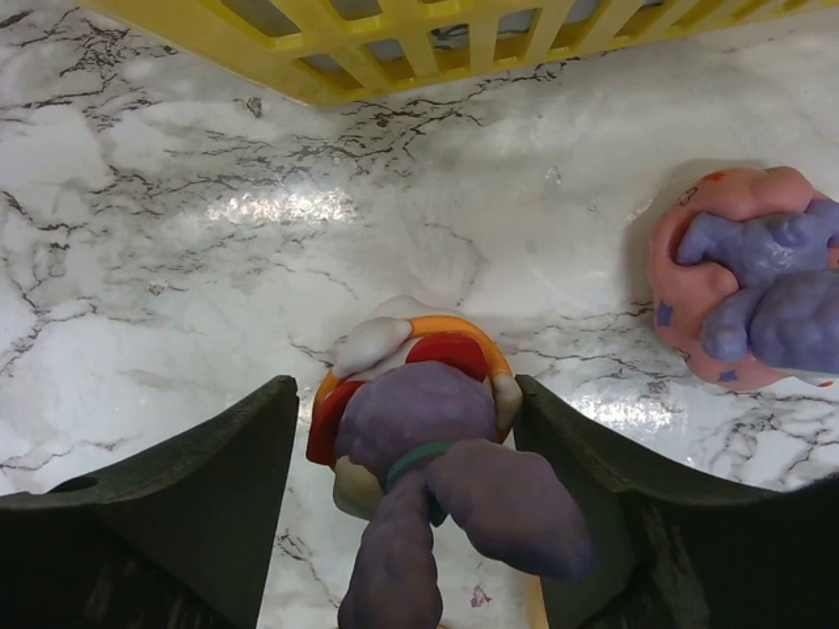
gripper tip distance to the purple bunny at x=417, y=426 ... 5.0 centimetres.
